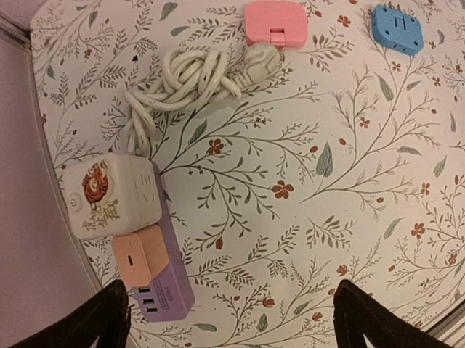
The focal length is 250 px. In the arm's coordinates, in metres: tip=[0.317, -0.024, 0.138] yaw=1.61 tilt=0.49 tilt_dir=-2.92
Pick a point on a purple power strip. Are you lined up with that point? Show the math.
Purple power strip: at (167, 300)
Going straight down, the gripper lands at: (245, 232)
Offset right in the image ≈ -0.070 m
Offset up in the image ≈ -0.064 m
Image right, in the arm's axes = (cos(yaw), sin(yaw)) = (cos(1.61), sin(1.61)) = (-0.039, 0.999)
Image up, in the arm's axes = (-sin(yaw), cos(yaw)) = (-0.999, -0.039)
Move = offset right * image right + offset up * image up = -0.070 * (-0.039, 0.999) + (-0.064) * (-0.999, -0.039) = (0.067, -0.067) m
Goal = tip + move = (0.317, -0.024) + (0.067, -0.067) = (0.384, -0.091) m
Length of the move = sqrt(0.067^2 + (-0.067)^2) = 0.095 m
Lined up (within 0.02 m)? 0.095 >= 0.02, so no
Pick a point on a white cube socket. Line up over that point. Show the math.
White cube socket: at (112, 199)
Going straight down, the gripper lands at: (245, 232)
Offset right in the image ≈ -0.084 m
Offset up in the image ≈ 0.035 m
Image right, in the arm's axes = (cos(yaw), sin(yaw)) = (cos(1.61), sin(1.61)) = (-0.039, 0.999)
Image up, in the arm's axes = (-sin(yaw), cos(yaw)) = (-0.999, -0.039)
Move = offset right * image right + offset up * image up = -0.084 * (-0.039, 0.999) + 0.035 * (-0.999, -0.039) = (-0.032, -0.085) m
Goal = tip + move = (0.317, -0.024) + (-0.032, -0.085) = (0.285, -0.109) m
Length of the move = sqrt((-0.032)^2 + (-0.085)^2) = 0.091 m
Already lined up (within 0.02 m)? 0.091 >= 0.02, so no
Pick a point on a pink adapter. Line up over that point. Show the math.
Pink adapter: at (275, 22)
Going straight down, the gripper lands at: (245, 232)
Offset right in the image ≈ 0.032 m
Offset up in the image ≈ 0.212 m
Image right, in the arm's axes = (cos(yaw), sin(yaw)) = (cos(1.61), sin(1.61)) = (-0.039, 0.999)
Image up, in the arm's axes = (-sin(yaw), cos(yaw)) = (-0.999, -0.039)
Move = offset right * image right + offset up * image up = 0.032 * (-0.039, 0.999) + 0.212 * (-0.999, -0.039) = (-0.213, 0.024) m
Goal = tip + move = (0.317, -0.024) + (-0.213, 0.024) = (0.104, 0.000) m
Length of the move = sqrt((-0.213)^2 + 0.024^2) = 0.214 m
Already lined up (within 0.02 m)? 0.214 >= 0.02, so no
